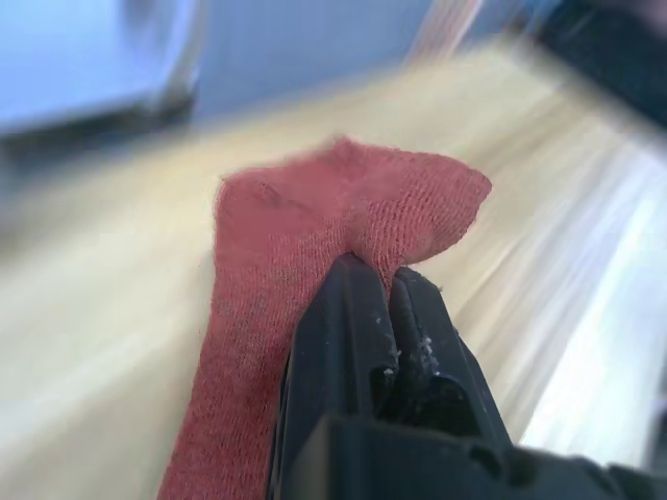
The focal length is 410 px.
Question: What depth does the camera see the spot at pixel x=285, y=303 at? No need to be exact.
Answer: Approximately 10 cm.

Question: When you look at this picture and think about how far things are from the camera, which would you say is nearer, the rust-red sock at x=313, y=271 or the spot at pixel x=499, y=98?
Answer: The rust-red sock at x=313, y=271 is the nearer one.

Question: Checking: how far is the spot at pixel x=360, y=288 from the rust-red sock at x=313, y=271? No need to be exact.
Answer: About 3 cm apart.

